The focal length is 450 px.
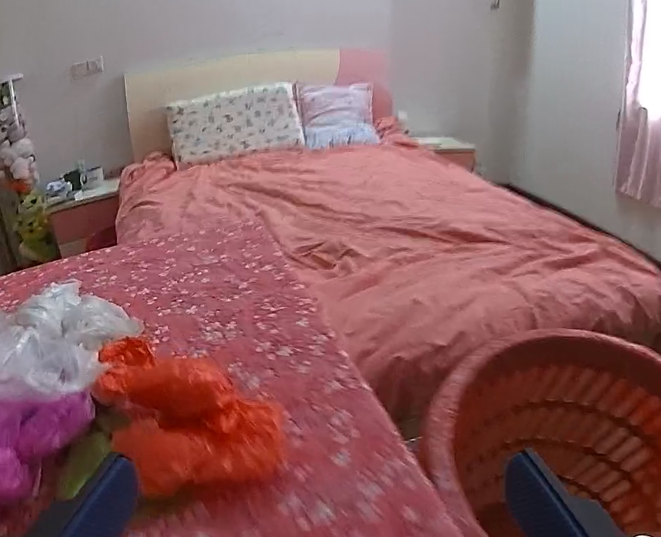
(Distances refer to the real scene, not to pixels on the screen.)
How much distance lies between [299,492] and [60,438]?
141mm

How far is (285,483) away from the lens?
0.217 metres

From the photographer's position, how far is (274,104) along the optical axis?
2.160 m

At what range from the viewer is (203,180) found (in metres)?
1.795

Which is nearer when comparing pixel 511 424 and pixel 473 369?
pixel 473 369

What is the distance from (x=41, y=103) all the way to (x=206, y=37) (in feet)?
3.100

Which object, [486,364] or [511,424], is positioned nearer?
[486,364]

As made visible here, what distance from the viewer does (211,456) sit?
21.1 centimetres

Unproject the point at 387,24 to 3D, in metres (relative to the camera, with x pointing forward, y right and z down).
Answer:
(2.385, 0.339, -1.486)

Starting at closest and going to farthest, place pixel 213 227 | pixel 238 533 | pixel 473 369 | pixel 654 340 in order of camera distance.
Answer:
pixel 238 533
pixel 473 369
pixel 213 227
pixel 654 340

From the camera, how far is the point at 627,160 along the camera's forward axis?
6.783ft

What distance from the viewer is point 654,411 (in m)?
0.309

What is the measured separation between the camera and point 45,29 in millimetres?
1732

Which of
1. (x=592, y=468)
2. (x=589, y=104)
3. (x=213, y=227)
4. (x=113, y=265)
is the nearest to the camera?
(x=592, y=468)

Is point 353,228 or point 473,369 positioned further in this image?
point 353,228

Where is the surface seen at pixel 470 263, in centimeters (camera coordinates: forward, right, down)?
(99.1, 32.2, -1.7)

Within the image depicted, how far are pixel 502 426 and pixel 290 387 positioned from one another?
21.5 centimetres

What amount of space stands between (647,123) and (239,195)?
2129 millimetres

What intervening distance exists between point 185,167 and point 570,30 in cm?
244.8

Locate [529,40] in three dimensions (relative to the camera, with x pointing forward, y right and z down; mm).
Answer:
(2627, 1383, -1662)

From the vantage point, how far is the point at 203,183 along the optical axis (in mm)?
1756

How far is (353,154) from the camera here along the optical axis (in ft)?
6.717

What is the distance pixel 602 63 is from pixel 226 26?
2.143 meters
